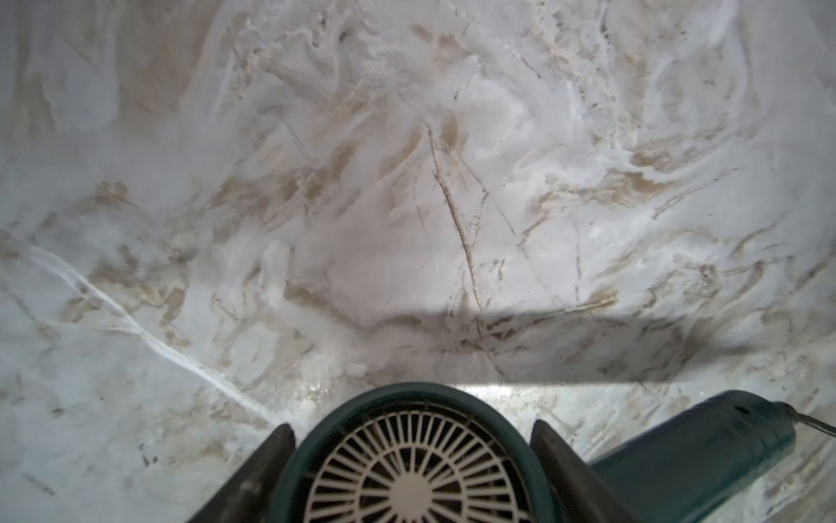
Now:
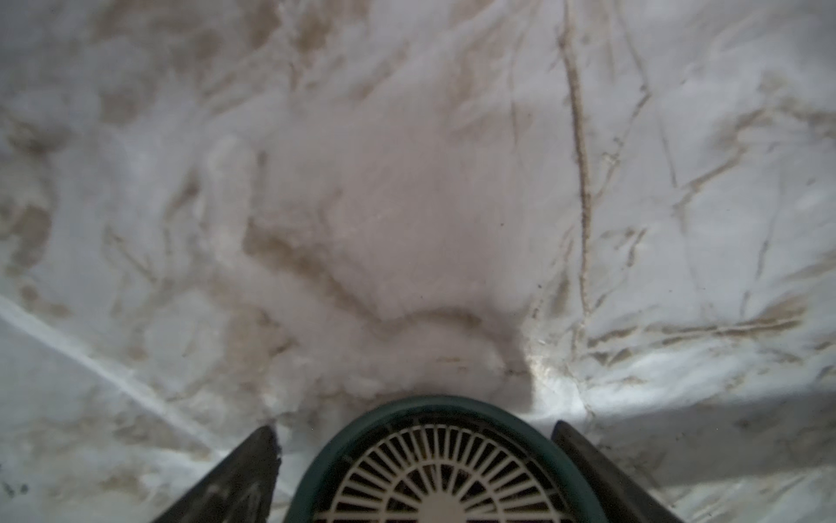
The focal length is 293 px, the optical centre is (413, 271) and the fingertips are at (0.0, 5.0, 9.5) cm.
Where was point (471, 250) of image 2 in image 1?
[408, 282]
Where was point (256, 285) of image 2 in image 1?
[292, 316]
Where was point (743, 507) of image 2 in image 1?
[625, 431]
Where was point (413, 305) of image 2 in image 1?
[380, 317]
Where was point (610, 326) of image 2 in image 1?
[498, 316]
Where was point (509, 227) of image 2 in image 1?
[427, 267]
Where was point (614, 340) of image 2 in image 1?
[502, 324]
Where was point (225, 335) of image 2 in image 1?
[275, 346]
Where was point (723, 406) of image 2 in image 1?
[585, 359]
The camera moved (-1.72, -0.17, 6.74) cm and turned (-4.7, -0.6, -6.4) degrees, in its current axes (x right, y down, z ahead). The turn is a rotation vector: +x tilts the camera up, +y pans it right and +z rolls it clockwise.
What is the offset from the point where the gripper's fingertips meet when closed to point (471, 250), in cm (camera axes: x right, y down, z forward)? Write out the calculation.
In image 1: (408, 282)
Lens distortion: small
Without the rotation = (408, 282) rotated by (4.7, 0.6, 6.4) degrees = (411, 258)
Parallax in x = 411 - 471 = -60 px
Pixels from centre = 411 - 413 = -2 px
Depth = (focal length * move right - pixels from centre * move ahead) / parallax = (293 * (-1.72) - (-2) * 6.74) / (-60) = (-503.96 - (-13.48)) / (-60) = -490.48 / (-60) = 8.2 cm
Right of the camera = (x - centre x) * depth / focal length = (471 - 413) * 8.2 / 293 = 1.6 cm
Down from the camera = (y - centre y) * depth / focal length = (250 - 271) * 8.2 / 293 = -0.6 cm
From the fingertips = (right, down, depth) - fingertips = (1.6, -0.6, 8.2) - (0.0, 5.0, 9.5) = (1.6, -5.6, -1.3) cm
Between the fingers? no
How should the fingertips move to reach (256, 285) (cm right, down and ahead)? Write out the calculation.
In image 1: (292, 316)
Lens distortion: small
Without the rotation = (292, 316) rotated by (4.7, 0.6, 6.4) degrees = (294, 278)
Parallax in x = 294 - 256 = 38 px
Pixels from centre = 294 - 413 = -119 px
Depth = (focal length * move right - pixels from centre * move ahead) / parallax = (293 * (-1.72) - (-119) * 6.74) / 38 = (-503.96 - (-802.06)) / 38 = 298.1 / 38 = 7.8 cm
Right of the camera = (x - centre x) * depth / focal length = (256 - 413) * 7.8 / 293 = -4.2 cm
Down from the camera = (y - centre y) * depth / focal length = (285 - 271) * 7.8 / 293 = 0.4 cm
From the fingertips = (right, down, depth) - fingertips = (-4.2, 0.4, 7.8) - (0.0, 5.0, 9.5) = (-4.2, -4.6, -1.7) cm
Between the fingers? no
